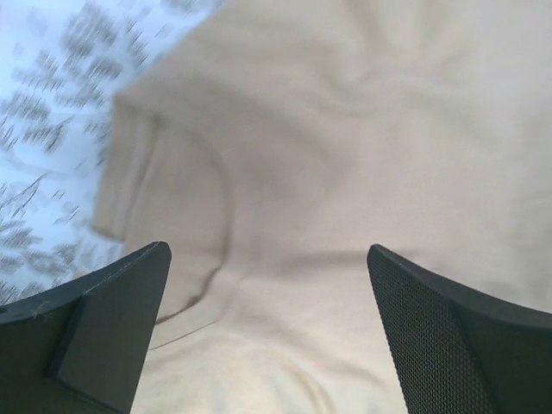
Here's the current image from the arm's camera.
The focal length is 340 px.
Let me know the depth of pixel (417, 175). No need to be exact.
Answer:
~0.21 m.
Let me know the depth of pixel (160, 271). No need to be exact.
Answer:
~0.14 m.
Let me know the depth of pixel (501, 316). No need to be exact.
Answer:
~0.07 m.
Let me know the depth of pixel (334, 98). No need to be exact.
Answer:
~0.19 m.
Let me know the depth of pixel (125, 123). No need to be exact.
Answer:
~0.19 m.
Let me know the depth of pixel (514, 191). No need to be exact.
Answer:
~0.22 m.
